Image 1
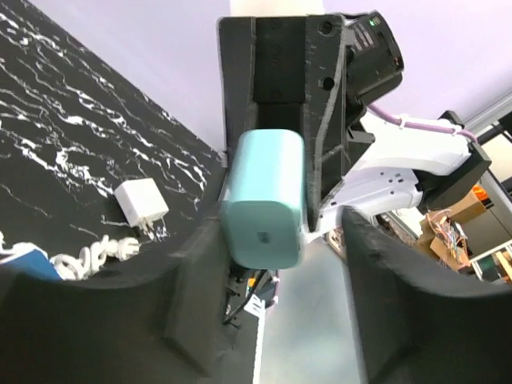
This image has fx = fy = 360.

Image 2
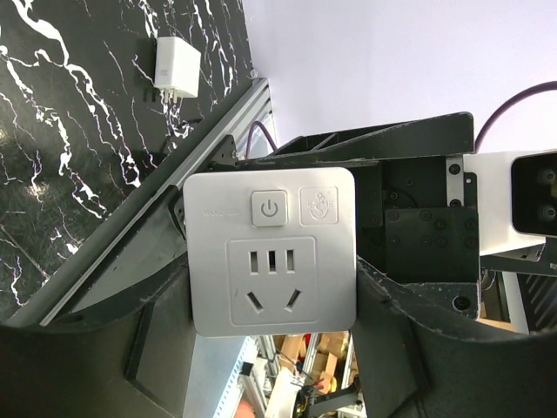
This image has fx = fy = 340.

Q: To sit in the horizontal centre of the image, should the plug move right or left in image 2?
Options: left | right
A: right
